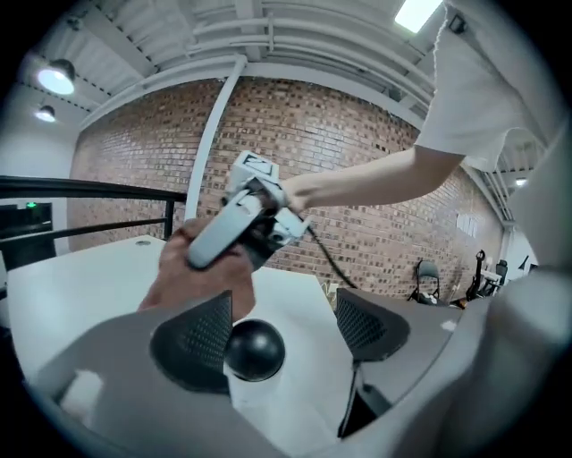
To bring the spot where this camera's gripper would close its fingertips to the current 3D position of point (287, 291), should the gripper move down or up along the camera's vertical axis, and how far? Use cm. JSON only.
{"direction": "down", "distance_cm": 13.9}

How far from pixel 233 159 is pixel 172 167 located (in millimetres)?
673

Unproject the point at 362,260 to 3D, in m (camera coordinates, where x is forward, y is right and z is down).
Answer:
(1.185, 0.740, 0.335)

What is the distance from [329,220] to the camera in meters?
1.143

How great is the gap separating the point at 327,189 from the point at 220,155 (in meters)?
1.220

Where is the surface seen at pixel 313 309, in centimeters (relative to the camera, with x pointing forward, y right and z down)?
(30.9, 7.0, 21.1)

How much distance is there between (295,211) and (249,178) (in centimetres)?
8.5

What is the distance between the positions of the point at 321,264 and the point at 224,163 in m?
1.248

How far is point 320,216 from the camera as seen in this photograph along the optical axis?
1.138 metres

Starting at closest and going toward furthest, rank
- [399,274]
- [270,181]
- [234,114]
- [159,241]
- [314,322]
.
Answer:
[270,181] < [314,322] < [159,241] < [234,114] < [399,274]

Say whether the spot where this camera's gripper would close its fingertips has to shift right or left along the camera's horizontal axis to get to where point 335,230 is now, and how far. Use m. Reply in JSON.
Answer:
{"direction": "right", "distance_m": 0.432}

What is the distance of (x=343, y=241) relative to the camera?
3.815ft

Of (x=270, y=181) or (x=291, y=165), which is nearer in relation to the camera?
(x=270, y=181)

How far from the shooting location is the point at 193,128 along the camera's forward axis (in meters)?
1.020

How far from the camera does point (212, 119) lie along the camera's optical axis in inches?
34.34

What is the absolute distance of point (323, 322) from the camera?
10.34 inches

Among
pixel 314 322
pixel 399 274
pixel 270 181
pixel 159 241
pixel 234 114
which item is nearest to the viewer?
pixel 270 181

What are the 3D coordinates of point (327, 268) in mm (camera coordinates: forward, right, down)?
(1183, 385, 393)

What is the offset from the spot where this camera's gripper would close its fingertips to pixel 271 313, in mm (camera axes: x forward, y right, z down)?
(163, -40, 143)

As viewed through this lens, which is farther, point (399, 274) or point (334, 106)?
point (399, 274)

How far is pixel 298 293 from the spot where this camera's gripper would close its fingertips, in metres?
0.300

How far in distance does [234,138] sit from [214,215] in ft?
2.346

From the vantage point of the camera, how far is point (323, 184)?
0.206m

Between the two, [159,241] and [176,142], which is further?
[176,142]

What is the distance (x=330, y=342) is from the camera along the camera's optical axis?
20.8cm

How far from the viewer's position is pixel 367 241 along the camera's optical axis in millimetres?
1167

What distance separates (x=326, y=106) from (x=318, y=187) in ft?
4.603
